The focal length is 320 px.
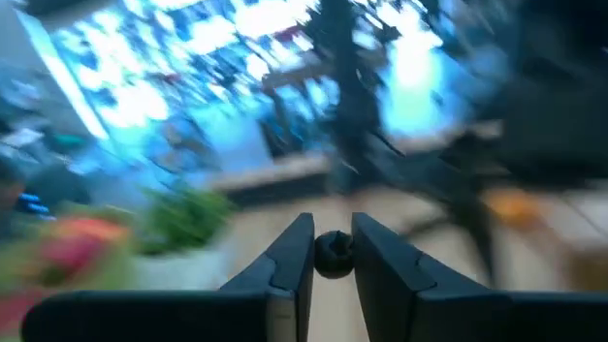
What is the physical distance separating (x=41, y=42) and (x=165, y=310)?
14.575ft

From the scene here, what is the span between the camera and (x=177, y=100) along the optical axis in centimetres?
320.0

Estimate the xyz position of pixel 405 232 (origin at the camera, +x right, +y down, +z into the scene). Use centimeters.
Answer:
(14.4, 8.6, 44.0)

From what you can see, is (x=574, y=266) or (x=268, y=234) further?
(x=268, y=234)

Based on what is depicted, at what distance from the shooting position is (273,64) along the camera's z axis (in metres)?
2.852

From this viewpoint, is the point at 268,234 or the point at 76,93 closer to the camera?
the point at 268,234

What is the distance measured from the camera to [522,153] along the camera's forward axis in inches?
6.91

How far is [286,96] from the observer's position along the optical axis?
273.9 centimetres

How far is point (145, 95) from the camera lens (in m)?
3.288

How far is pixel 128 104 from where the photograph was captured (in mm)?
3360

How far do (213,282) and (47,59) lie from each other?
165.67 inches

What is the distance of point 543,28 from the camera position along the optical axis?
17.8cm

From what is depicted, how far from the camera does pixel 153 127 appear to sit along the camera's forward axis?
10.834 ft

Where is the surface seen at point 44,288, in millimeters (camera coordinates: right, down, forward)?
(-168, 76, 202)

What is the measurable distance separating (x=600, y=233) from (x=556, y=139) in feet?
0.963

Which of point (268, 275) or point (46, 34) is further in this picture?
point (46, 34)

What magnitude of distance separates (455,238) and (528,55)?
0.285 m

